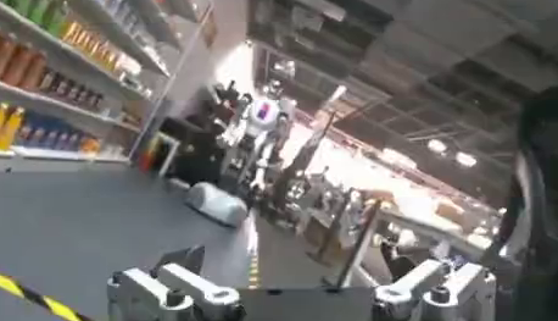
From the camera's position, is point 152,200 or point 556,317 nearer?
point 556,317

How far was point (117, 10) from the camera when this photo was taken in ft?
8.757

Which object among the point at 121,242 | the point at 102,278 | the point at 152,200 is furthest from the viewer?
the point at 152,200

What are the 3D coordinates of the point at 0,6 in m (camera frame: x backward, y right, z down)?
(-1.618, -1.135, -0.625)

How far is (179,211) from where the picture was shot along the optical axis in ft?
12.211

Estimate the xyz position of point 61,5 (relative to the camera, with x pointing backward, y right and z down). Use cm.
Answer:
(-200.9, -109.8, -78.0)

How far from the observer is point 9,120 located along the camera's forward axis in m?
2.010

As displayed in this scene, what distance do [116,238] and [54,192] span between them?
0.565 metres

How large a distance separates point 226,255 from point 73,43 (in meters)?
1.686

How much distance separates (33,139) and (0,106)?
562mm

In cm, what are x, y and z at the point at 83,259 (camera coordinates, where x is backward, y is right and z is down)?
(-159.1, -77.5, 39.0)

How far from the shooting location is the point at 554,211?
750mm

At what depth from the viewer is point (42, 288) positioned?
122.1 cm

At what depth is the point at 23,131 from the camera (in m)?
2.310

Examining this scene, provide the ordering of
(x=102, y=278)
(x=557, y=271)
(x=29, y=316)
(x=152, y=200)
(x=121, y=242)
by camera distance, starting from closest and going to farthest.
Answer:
(x=557, y=271)
(x=29, y=316)
(x=102, y=278)
(x=121, y=242)
(x=152, y=200)

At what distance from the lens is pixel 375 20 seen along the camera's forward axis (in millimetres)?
5826

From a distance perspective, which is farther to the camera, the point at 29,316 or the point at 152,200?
the point at 152,200

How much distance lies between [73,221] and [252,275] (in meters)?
1.197

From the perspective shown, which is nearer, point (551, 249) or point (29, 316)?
point (551, 249)

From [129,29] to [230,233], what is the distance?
2.047 metres

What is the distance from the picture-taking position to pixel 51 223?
178.5 centimetres

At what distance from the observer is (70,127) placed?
2.872 metres

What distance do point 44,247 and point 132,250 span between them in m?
0.501
